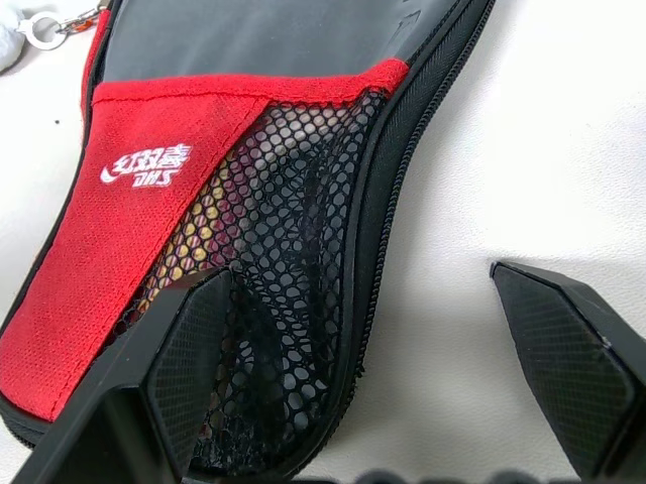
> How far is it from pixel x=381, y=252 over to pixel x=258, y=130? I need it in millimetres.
57 millimetres
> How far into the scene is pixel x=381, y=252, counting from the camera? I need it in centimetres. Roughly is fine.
10 centimetres
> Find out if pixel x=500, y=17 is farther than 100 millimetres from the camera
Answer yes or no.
yes
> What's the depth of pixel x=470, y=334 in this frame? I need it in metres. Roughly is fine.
0.10 metres
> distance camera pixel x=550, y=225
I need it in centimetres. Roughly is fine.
11 centimetres
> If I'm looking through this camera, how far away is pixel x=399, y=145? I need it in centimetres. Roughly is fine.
11 centimetres
